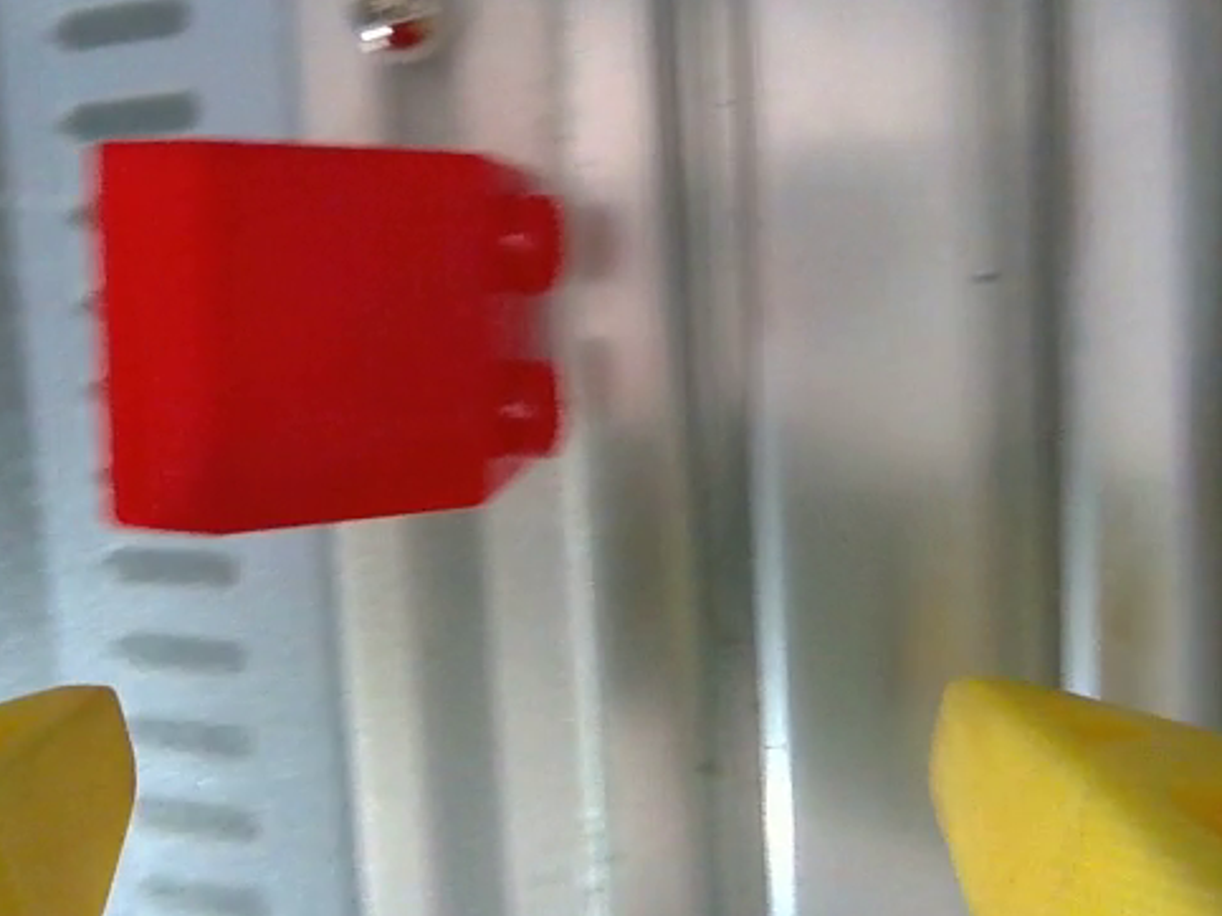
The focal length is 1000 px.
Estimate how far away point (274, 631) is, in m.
0.121
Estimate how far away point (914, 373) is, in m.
0.098
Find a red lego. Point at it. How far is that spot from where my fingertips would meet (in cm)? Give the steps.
Where the fingertips would meet: at (527, 735), depth: about 9.3 cm
Red lego: at (309, 332), depth: about 8.7 cm
Ahead = object depth - fingertip depth = 8.7 - 9.3 = -0.6 cm
Right of the fingertips: about -1.9 cm
Down from the fingertips: about -3.7 cm
Straight-line distance = sqrt(ahead^2 + right^2 + down^2) = sqrt((-0.6)^2 + (-1.9)^2 + (-3.7)^2) = 4.2 cm
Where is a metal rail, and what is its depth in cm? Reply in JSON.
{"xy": [853, 259], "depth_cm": 9.8}
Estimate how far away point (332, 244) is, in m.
0.088
